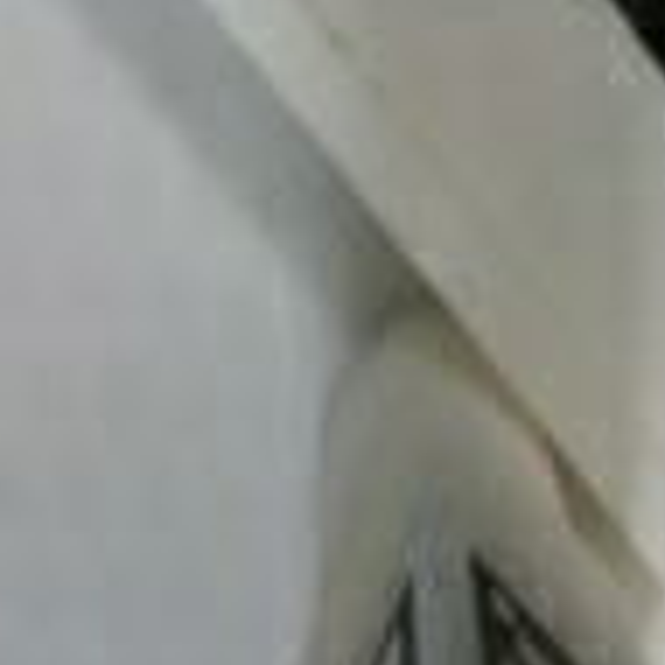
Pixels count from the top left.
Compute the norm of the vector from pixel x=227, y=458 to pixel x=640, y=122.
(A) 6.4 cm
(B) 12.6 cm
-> (A)
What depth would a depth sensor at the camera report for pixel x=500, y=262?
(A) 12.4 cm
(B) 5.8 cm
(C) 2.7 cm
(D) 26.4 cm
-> (A)
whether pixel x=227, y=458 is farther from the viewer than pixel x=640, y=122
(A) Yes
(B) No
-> (A)
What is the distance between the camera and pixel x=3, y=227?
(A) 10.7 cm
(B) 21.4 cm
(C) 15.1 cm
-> (C)
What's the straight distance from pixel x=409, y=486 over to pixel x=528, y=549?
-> 1.4 cm.
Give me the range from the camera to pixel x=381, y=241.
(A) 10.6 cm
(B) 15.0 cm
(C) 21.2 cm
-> (B)
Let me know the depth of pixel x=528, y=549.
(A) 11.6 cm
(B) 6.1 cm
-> (A)
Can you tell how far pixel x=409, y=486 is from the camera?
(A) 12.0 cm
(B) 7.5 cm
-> (A)
